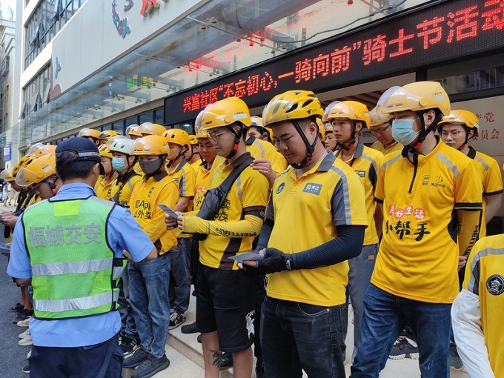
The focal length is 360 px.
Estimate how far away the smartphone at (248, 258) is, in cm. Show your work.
Opposite edges: (230, 259), (262, 254)
Real span parallel to the image plane ≈ 13.0 cm
Span in the image = √((262 − 230)² + (259 − 254)²) = 32 px
Depth = focal length × real span ÷ span in the image = 360 × 13.0 ÷ 32 = 146.2 cm
